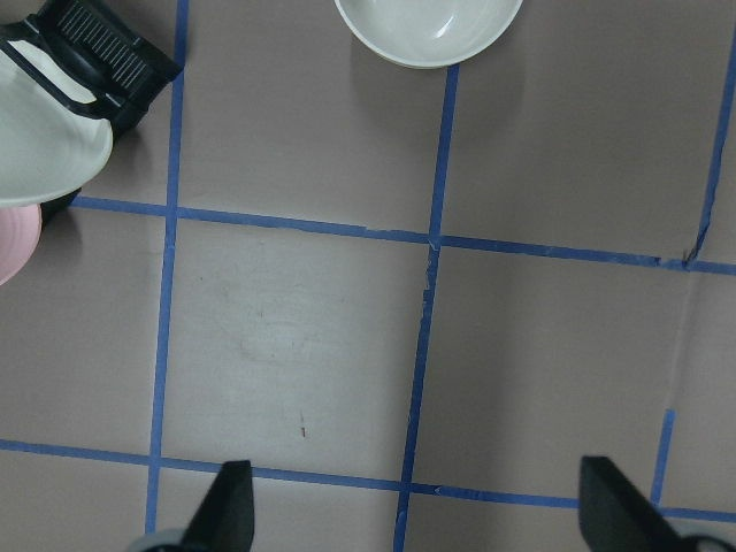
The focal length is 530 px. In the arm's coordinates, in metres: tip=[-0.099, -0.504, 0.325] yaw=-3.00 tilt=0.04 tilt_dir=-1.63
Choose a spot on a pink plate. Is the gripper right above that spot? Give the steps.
Pink plate: pixel (18, 221)
Spot straight below the gripper: (384, 313)
Error right in the image ~ -0.313 m
Error up in the image ~ 0.092 m
Image right, in the arm's axes = (cos(yaw), sin(yaw)) = (cos(-3.00), sin(-3.00)) = (-0.990, -0.141)
Image up, in the arm's axes = (-sin(yaw), cos(yaw)) = (0.141, -0.990)
Move = error right * image right + error up * image up = -0.313 * (-0.990, -0.141) + 0.092 * (0.141, -0.990) = (0.323, -0.047) m
New position = tip + move = (-0.099, -0.504) + (0.323, -0.047) = (0.224, -0.551) m
Distance to move = sqrt(0.323**2 + (-0.047)**2) = 0.326 m
Lined up (within 0.02 m)? 0.326 >= 0.02, so no
